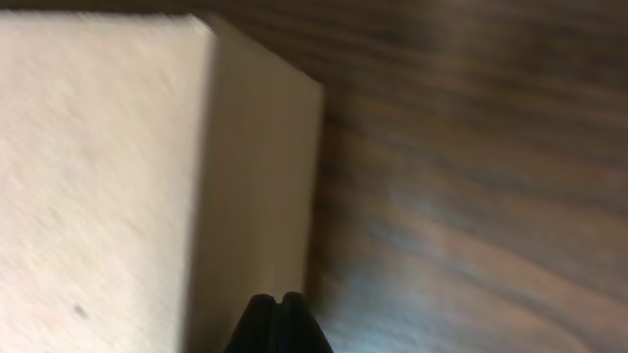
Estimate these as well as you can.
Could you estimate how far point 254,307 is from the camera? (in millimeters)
87

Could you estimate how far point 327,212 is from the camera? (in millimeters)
173

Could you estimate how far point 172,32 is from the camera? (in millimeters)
87

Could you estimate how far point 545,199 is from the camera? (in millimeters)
158

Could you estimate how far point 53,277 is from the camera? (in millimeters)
91

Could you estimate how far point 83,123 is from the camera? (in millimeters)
89

